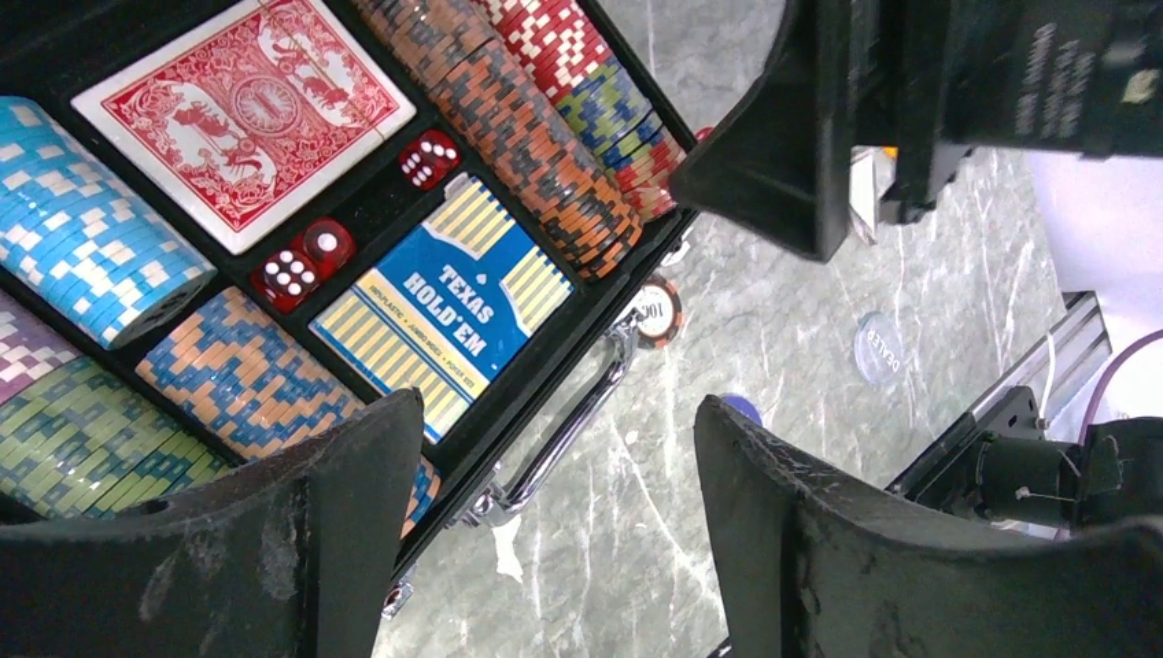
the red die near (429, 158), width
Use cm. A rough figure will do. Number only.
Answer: 2
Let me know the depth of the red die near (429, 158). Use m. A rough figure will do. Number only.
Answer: 0.24
